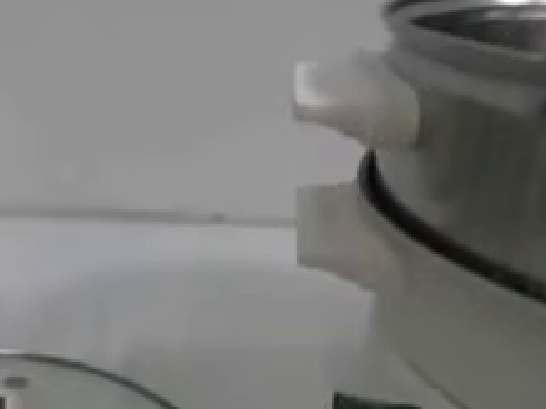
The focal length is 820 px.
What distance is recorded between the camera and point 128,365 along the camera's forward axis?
19.09 inches

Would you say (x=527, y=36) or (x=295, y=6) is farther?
(x=295, y=6)

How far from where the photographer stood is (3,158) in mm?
681

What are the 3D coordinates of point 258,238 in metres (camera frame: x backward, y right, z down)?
(-0.677, -0.015, 0.028)

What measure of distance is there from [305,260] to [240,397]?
0.506 ft

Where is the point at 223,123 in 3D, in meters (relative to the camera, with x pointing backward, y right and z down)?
(-0.684, -0.044, -0.067)

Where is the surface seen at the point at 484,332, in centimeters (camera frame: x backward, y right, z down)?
(-29.2, 7.0, 4.3)

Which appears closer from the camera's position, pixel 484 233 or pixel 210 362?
pixel 484 233

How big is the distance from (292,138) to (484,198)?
41.6 cm

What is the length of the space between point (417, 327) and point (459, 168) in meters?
0.068

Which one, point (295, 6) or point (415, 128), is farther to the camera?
point (295, 6)

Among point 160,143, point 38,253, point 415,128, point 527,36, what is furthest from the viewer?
point 160,143

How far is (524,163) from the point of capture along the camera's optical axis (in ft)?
0.873

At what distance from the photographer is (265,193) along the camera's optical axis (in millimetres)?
707

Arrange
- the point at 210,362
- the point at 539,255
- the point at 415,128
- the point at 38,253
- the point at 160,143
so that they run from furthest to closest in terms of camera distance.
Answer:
the point at 160,143, the point at 38,253, the point at 210,362, the point at 415,128, the point at 539,255

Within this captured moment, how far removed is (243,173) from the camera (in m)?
0.700

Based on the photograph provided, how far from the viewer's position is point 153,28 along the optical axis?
0.655 metres

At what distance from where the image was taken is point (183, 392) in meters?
0.463

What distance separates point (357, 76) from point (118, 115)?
38.4cm

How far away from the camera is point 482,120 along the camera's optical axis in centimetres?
27.7

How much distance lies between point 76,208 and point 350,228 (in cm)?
40.8

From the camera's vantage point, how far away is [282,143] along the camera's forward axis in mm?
693

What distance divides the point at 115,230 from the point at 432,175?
41.5cm
